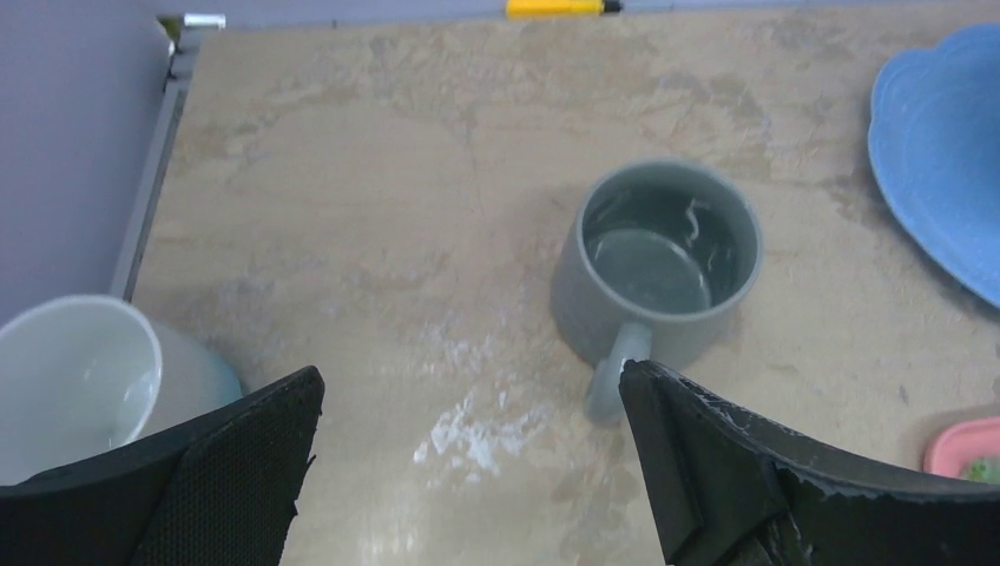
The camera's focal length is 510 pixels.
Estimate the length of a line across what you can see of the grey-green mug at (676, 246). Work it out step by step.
Real size: about 12.1 cm
Opposite edges: (563, 337), (741, 195)
Apparent size = sqrt((741 - 563)^2 + (337 - 195)^2) = 228 px
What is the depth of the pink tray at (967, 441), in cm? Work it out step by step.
Real size: about 2.2 cm
Opposite edges: (952, 425), (971, 461)
Apparent size = sqrt((971 - 952)^2 + (461 - 425)^2) = 41 px
Distance = focal length * real size / apparent size = 510 * 2.2 / 41 = 27.4 cm
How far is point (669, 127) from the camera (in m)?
0.378
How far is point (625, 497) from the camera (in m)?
0.275
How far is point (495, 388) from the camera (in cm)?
30.0
